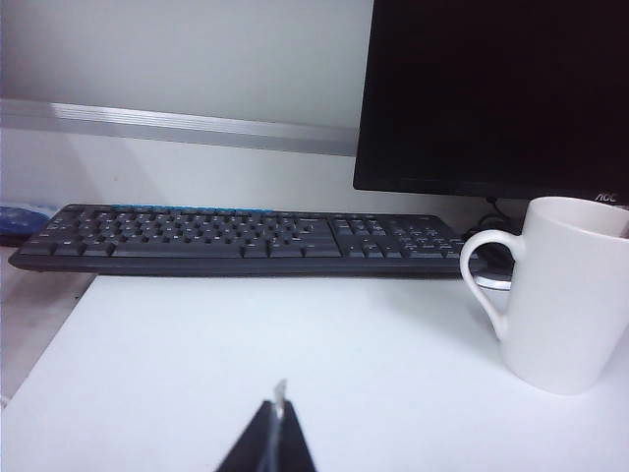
The depth of the black keyboard seen at (x=236, y=236) is 44 centimeters.
With the gripper as reference, the black keyboard seen at (x=236, y=236) sits to the left.
From the fingertips, the distance to the cup seen at (x=570, y=295) comes to 25 centimeters.
